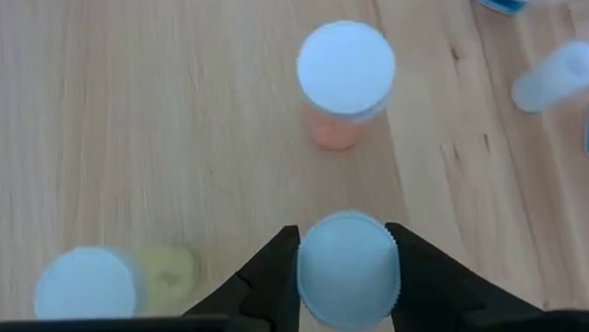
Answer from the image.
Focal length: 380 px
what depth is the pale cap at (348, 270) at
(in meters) 0.084
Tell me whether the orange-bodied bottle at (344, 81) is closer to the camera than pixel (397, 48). Yes
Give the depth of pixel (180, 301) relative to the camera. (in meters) 0.152
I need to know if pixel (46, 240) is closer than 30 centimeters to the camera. Yes
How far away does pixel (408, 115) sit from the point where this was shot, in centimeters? 31.0
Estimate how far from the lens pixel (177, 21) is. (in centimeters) 17.1
